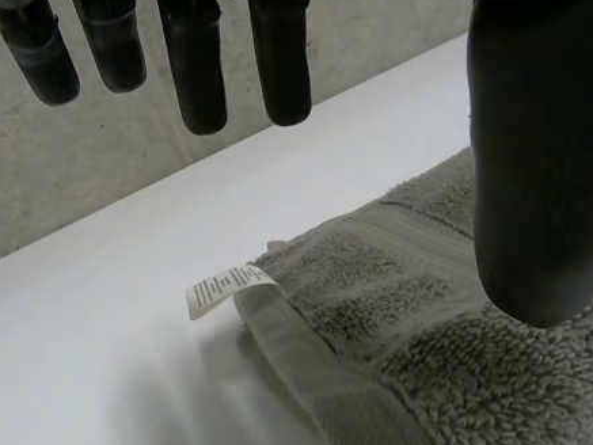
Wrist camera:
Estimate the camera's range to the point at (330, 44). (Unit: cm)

Roughly 73.6 cm from the viewpoint.

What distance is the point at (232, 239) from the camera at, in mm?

Roughly 405 mm from the viewpoint.

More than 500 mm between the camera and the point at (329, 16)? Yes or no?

yes

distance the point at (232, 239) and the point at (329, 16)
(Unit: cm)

44.3 cm or so.

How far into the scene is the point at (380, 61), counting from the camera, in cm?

Its depth is about 77.7 cm.

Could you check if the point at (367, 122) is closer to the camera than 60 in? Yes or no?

yes

